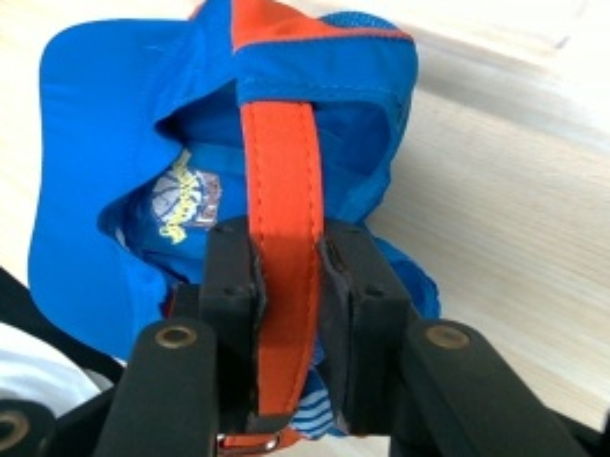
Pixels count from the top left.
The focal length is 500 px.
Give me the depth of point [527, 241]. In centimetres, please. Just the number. 21
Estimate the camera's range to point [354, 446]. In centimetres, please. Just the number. 22
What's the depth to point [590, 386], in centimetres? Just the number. 20
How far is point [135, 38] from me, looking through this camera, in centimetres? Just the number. 21
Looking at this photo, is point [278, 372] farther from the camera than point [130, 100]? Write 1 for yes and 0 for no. 0
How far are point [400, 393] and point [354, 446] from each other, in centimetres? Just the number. 16
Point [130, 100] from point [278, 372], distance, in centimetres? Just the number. 16
